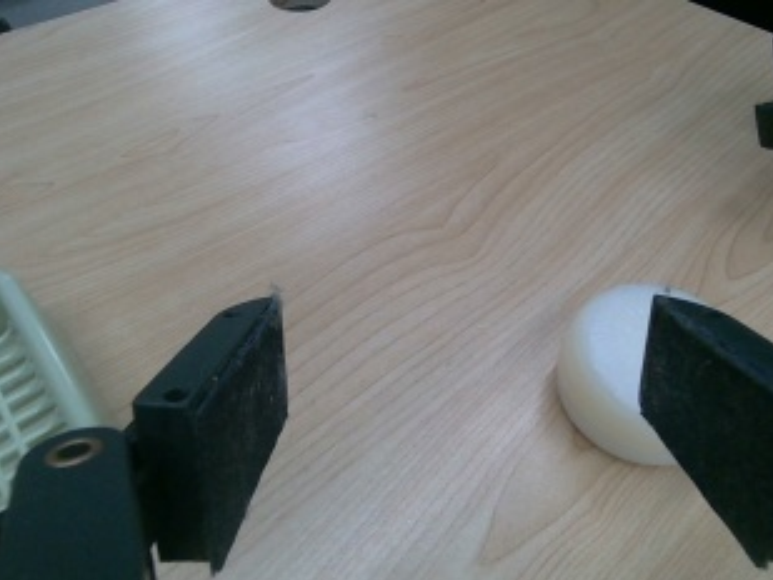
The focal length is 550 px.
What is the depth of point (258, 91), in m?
0.35
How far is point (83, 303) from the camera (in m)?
0.24
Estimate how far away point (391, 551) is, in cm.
17.9
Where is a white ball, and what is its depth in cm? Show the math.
Pixel: (604, 343)
Edge pixels: (610, 451), (635, 285)
Apparent span = sqrt((635 - 610)^2 + (451 - 285)^2) = 168 px
Actual span: about 6.3 cm
Distance from the camera = focal length * actual span / apparent span = 550 * 6.3 / 168 = 20.6 cm
